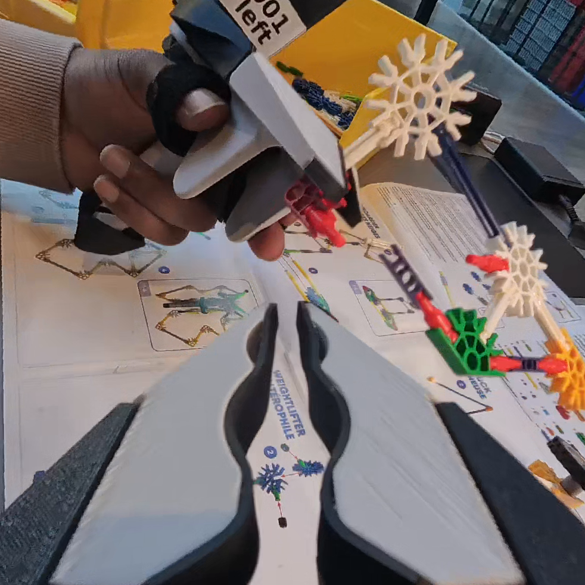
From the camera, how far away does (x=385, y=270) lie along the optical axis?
0.377 meters

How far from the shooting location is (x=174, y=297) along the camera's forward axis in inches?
11.33

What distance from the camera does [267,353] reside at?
0.114 meters

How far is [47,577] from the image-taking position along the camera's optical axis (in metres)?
0.060

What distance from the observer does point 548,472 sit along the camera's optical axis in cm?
27.3

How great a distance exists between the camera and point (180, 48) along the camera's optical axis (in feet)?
0.816

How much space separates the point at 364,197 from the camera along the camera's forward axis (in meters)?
0.458

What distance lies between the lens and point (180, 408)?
92mm

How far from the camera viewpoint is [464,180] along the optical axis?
0.679 feet

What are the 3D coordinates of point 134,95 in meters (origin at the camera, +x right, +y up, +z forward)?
(-0.072, 0.086, 0.234)
